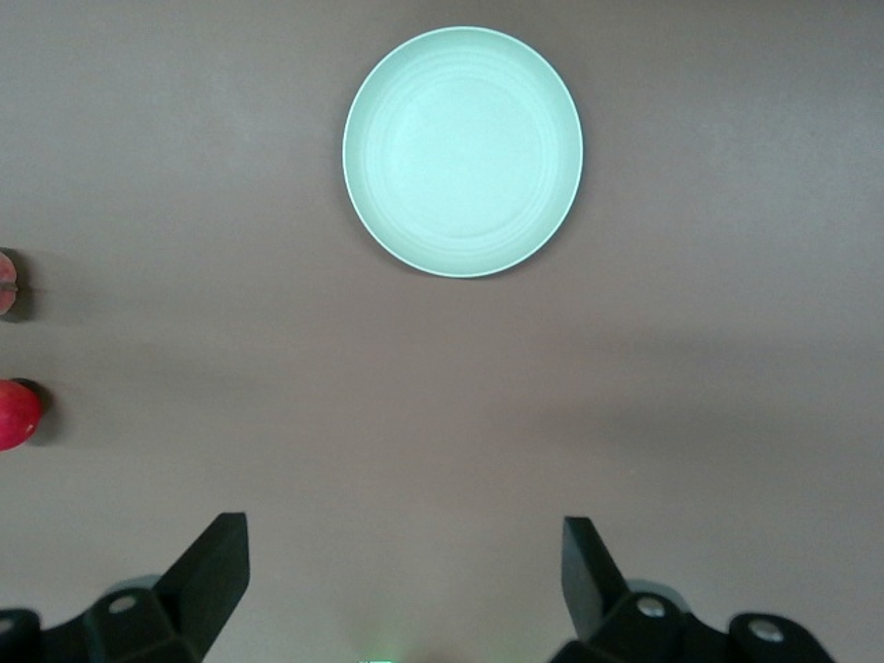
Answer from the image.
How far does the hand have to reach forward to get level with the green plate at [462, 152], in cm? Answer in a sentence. Along where the gripper points, the separation between its tips and the green plate at [462, 152] is 38.7 centimetres.
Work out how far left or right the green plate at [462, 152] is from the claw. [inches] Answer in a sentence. Measured left/right from the fingertips, the green plate at [462, 152] sits 1.2 inches to the right.
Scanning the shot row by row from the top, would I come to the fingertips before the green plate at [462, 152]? No.
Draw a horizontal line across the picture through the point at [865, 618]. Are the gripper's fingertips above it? Yes.
